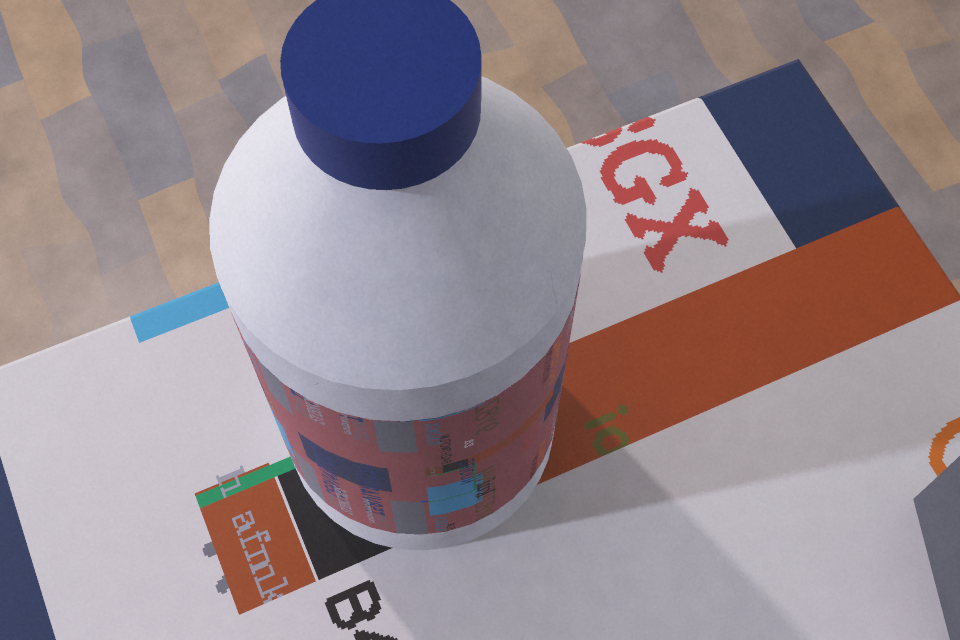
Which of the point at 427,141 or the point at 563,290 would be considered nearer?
the point at 427,141

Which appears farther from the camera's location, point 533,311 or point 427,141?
point 533,311

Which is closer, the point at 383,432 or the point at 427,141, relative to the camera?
the point at 427,141

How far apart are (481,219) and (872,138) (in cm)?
106.0

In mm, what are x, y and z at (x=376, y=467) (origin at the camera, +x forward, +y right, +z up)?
(253, -21, -30)

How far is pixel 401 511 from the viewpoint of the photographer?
0.280 m

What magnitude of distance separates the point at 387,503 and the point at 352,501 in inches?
0.44

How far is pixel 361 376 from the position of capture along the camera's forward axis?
0.699 feet

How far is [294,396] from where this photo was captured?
0.765ft

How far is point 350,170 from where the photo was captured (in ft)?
0.617

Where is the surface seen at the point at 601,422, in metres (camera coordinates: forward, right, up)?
(0.325, 0.032, -0.027)

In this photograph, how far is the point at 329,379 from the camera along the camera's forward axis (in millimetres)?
214

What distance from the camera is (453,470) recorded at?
258 mm

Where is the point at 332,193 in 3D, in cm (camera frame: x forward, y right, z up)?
(19.8, -2.3, 2.0)

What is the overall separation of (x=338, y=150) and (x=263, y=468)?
6.03 inches

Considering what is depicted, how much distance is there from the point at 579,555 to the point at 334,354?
0.122 m

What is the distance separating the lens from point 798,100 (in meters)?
0.368

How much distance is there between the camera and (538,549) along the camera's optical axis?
1.019 ft

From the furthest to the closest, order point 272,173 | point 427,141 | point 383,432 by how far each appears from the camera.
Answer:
point 383,432
point 272,173
point 427,141

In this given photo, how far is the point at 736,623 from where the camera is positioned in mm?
303

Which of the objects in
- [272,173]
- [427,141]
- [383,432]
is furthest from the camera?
[383,432]

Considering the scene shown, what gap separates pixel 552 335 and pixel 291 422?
2.36 inches
